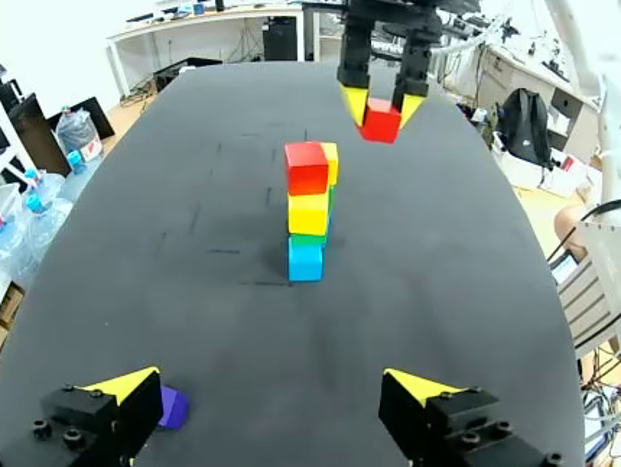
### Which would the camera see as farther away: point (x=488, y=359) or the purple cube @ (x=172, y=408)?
Point (x=488, y=359).

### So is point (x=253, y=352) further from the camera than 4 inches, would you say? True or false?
True.

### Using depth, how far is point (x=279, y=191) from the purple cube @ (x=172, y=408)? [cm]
Approximately 27.2 centimetres.

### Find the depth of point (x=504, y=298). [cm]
Approximately 28.7 centimetres.

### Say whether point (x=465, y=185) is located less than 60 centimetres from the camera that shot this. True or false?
True.

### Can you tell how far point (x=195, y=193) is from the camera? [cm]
Approximately 36.9 centimetres.

